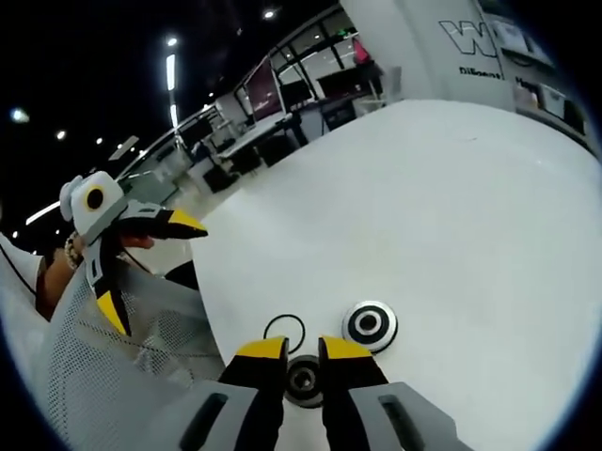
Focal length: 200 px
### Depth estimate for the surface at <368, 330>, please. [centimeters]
roughly 12.6 cm

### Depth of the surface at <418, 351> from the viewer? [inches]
roughly 4.5 in

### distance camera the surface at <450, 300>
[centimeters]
roughly 12.9 cm

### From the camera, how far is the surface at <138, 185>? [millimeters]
roughly 3326 mm

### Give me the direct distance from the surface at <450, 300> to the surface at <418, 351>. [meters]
roughly 0.052 m

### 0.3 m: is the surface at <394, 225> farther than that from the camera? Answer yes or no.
no

